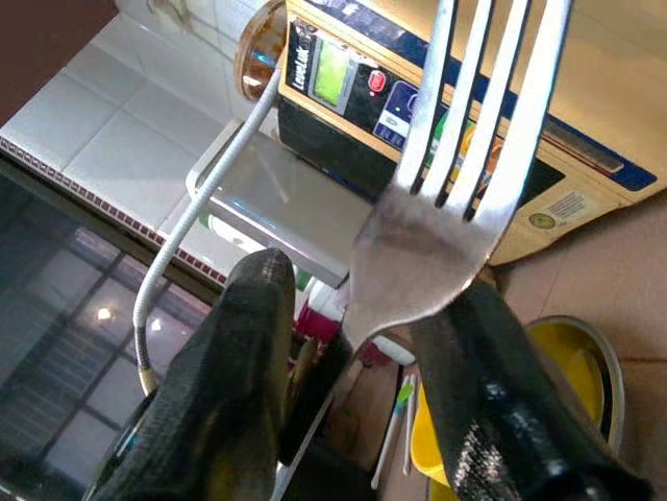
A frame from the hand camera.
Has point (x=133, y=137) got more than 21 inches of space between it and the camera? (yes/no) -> Yes
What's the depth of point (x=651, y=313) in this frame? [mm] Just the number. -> 223
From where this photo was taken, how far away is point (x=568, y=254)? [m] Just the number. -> 0.340
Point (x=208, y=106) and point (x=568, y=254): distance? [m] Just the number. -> 0.850
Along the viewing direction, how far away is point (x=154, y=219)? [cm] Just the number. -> 90.7
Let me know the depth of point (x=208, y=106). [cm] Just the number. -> 96.1
